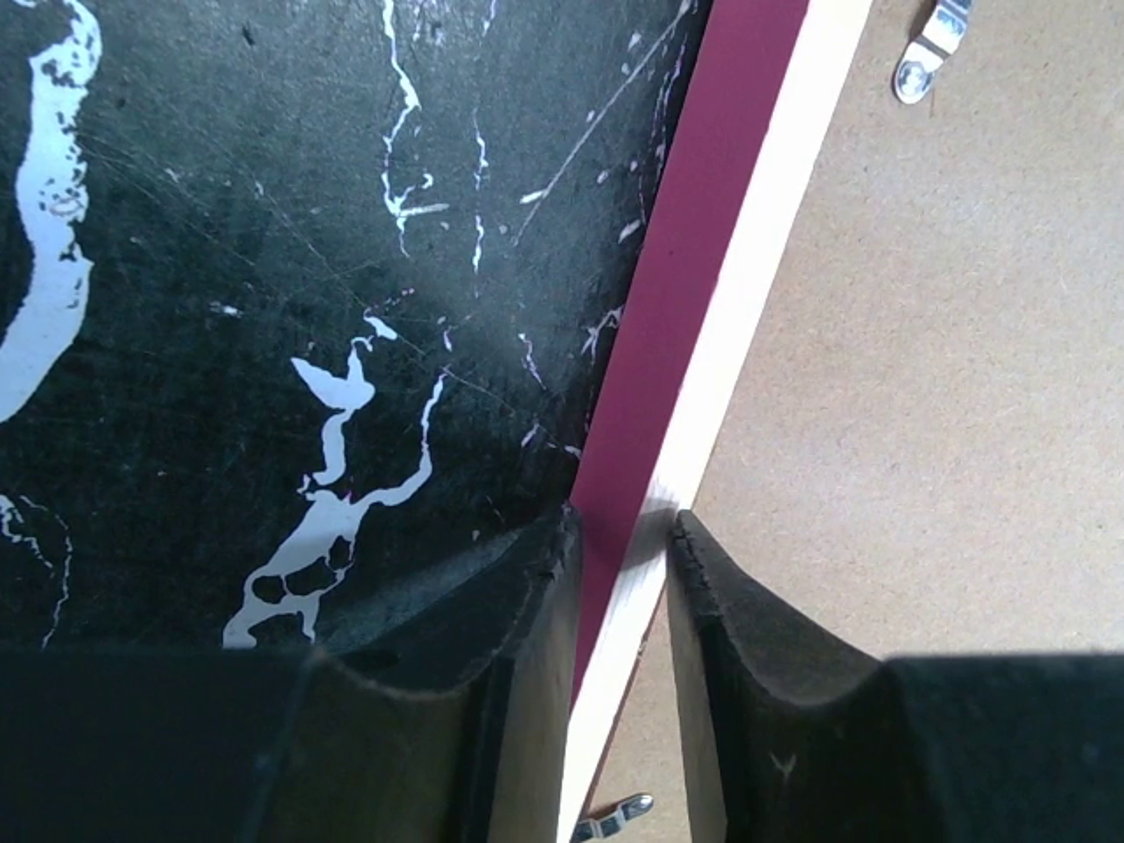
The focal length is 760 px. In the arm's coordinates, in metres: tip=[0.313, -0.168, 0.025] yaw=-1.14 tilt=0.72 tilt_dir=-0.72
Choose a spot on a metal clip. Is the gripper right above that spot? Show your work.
Metal clip: at (922, 51)
Where the gripper would land: (620, 519)
Error right in the picture ≈ 0.068 m
Error up in the picture ≈ 0.078 m
Picture right, in the arm's axes = (cos(yaw), sin(yaw)) = (cos(-1.14), sin(-1.14)) = (0.418, -0.909)
Picture up, in the arm's axes = (-sin(yaw), cos(yaw)) = (0.909, 0.418)
Move = error right × picture right + error up × picture up = 0.068 × (0.418, -0.909) + 0.078 × (0.909, 0.418) = (0.099, -0.029) m
Target = tip + move = (0.313, -0.168) + (0.099, -0.029) = (0.412, -0.197) m
Length of the move = √(0.099² + (-0.029)²) = 0.103 m
Lined up (within 0.02 m)? 0.103 ≥ 0.02, so no
